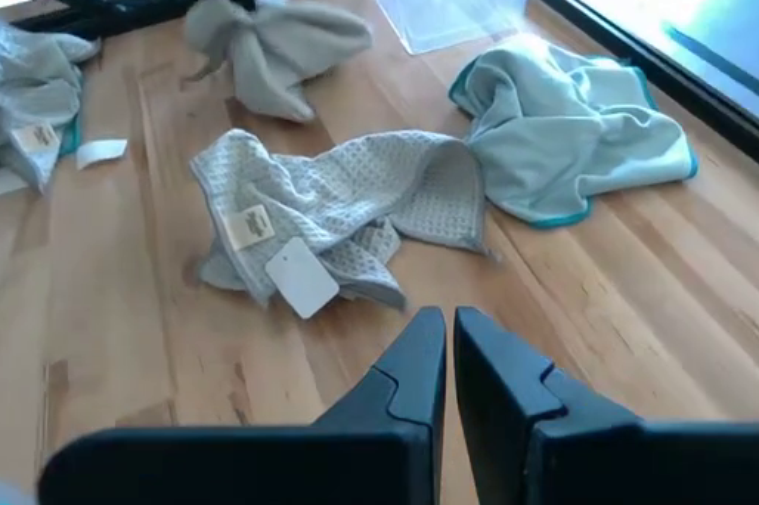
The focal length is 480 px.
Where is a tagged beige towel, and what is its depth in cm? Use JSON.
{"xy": [282, 43], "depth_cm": 48.8}
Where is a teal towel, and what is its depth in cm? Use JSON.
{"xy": [570, 139], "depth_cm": 37.7}
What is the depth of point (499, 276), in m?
0.36
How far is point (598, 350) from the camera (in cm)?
32.1
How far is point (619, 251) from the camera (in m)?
0.37
